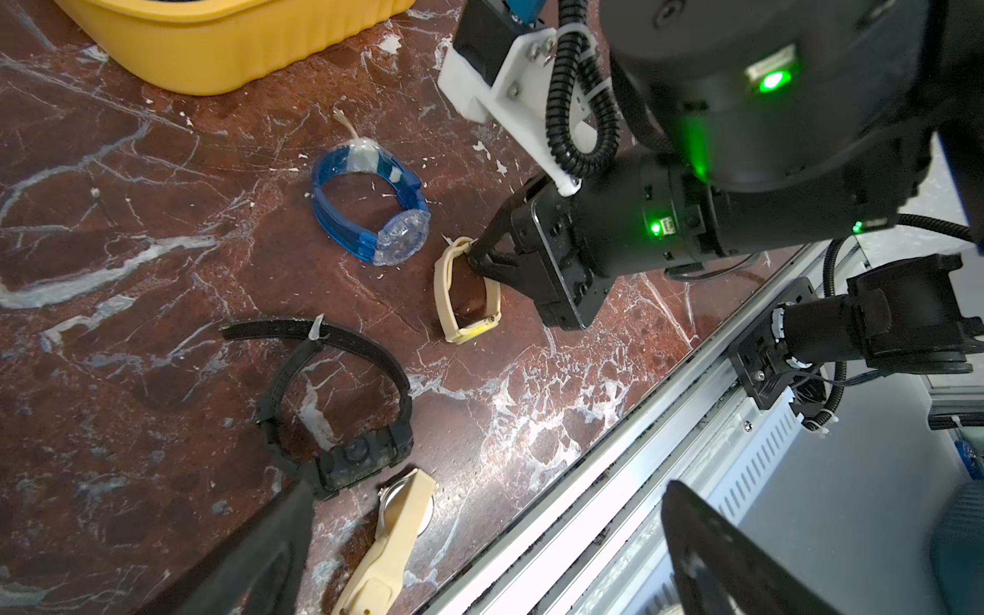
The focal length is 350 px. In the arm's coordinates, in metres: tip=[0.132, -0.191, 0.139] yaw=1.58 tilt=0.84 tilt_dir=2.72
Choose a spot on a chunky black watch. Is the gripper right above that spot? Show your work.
Chunky black watch: at (350, 462)
Where the gripper would land: (412, 458)
Offset right in the picture ≈ -0.031 m
Offset up in the picture ≈ 0.001 m
Picture right, in the arm's axes = (cos(yaw), sin(yaw)) = (cos(1.58), sin(1.58)) = (-0.009, 1.000)
Picture up, in the arm's axes = (-sin(yaw), cos(yaw)) = (-1.000, -0.009)
Move = offset right · picture right + offset up · picture up = -0.031 · (-0.009, 1.000) + 0.001 · (-1.000, -0.009) = (-0.001, -0.031) m
New position = tip + move = (0.132, -0.191) + (-0.001, -0.031) = (0.131, -0.222) m
Distance to move = √((-0.001)² + (-0.031)²) = 0.031 m
Lined up (within 0.02 m)? 0.031 ≥ 0.02, so no
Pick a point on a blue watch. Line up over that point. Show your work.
Blue watch: at (387, 246)
Where the gripper would land: (412, 458)
Offset right in the picture ≈ -0.020 m
Offset up in the picture ≈ 0.109 m
Picture right, in the arm's axes = (cos(yaw), sin(yaw)) = (cos(1.58), sin(1.58)) = (-0.009, 1.000)
Picture up, in the arm's axes = (-sin(yaw), cos(yaw)) = (-1.000, -0.009)
Move = offset right · picture right + offset up · picture up = -0.020 · (-0.009, 1.000) + 0.109 · (-1.000, -0.009) = (-0.109, -0.021) m
New position = tip + move = (0.132, -0.191) + (-0.109, -0.021) = (0.023, -0.212) m
Distance to move = √((-0.109)² + (-0.021)²) = 0.111 m
Lined up before the move (within 0.02 m)? 0.111 ≥ 0.02, so no
